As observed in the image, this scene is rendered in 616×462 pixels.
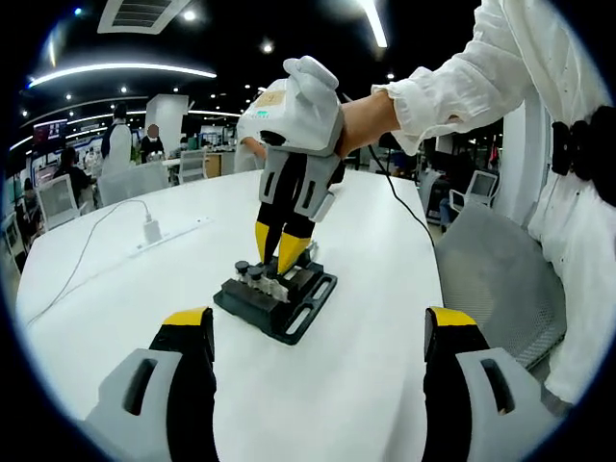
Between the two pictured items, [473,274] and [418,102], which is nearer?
[418,102]

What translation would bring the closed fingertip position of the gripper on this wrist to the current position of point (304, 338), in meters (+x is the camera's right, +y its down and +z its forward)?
(-0.016, 0.078, 0.102)

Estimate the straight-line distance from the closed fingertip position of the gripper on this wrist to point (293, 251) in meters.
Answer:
0.10

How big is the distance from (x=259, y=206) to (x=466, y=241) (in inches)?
24.03

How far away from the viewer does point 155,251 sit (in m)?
0.34

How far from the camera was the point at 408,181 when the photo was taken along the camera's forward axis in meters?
1.56

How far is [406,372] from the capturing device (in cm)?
16.6

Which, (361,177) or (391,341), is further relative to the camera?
(361,177)

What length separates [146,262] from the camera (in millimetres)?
299

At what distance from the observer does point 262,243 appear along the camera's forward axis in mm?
216

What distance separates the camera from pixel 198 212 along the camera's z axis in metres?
0.58

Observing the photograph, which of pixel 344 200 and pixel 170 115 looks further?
pixel 170 115

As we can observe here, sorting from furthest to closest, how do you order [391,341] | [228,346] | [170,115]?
1. [170,115]
2. [391,341]
3. [228,346]

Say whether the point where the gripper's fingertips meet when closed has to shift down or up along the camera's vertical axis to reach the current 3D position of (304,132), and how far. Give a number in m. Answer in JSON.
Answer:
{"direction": "up", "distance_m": 0.129}

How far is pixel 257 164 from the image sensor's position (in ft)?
5.11

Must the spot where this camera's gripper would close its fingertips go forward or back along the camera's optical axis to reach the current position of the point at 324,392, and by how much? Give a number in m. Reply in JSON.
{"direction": "forward", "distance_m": 0.035}

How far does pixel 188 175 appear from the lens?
2587 millimetres

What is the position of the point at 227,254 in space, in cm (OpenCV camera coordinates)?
(-17.3, 5.9, 37.4)

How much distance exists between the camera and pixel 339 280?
33.4cm

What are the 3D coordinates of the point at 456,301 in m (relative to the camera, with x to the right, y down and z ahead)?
(0.243, 0.132, 0.267)

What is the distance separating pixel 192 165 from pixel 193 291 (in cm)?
308.9

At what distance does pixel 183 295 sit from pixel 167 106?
6.12 meters

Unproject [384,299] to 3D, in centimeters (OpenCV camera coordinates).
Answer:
(10.9, 11.7, 29.0)

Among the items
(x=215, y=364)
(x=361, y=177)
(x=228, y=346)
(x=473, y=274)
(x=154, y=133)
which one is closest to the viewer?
(x=215, y=364)

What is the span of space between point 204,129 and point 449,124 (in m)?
6.61

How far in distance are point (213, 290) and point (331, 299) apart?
0.600ft

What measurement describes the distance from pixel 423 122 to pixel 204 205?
697 millimetres
